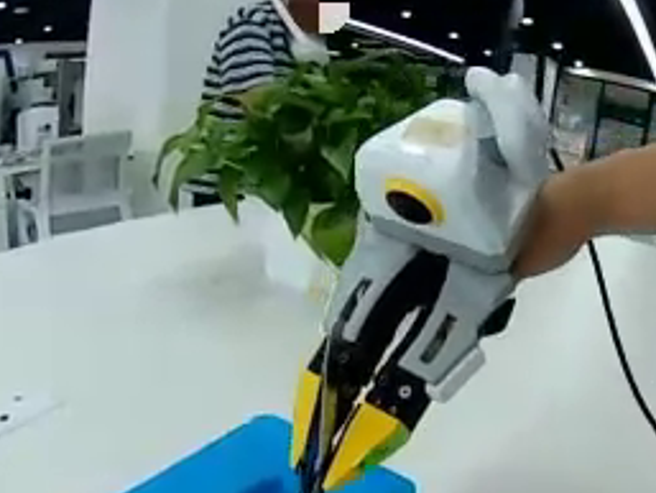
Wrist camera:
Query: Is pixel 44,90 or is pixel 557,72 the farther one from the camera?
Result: Pixel 557,72
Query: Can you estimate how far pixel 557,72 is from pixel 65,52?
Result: Approx. 5.6 m
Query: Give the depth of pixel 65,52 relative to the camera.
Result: Approx. 5.2 m
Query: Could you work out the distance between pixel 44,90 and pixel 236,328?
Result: Approx. 5.8 m
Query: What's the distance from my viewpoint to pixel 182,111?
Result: Approx. 3.1 m
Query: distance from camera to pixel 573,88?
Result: Approx. 5.9 m
